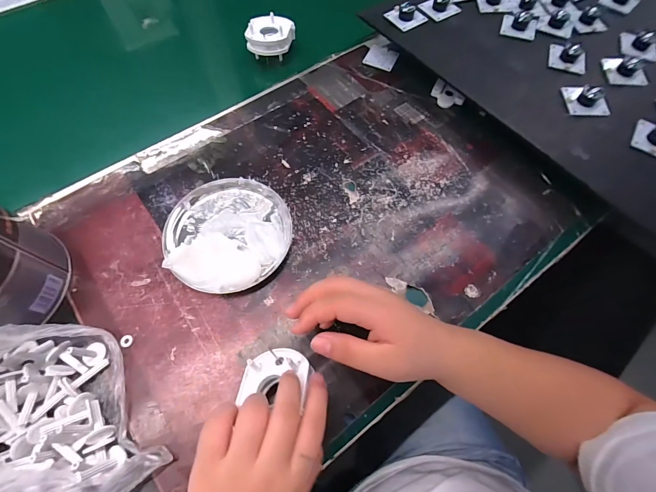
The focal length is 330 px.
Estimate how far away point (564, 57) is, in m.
0.398
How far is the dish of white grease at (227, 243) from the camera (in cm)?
33.9
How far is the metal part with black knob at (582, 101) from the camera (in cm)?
37.7
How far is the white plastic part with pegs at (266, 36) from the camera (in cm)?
46.2
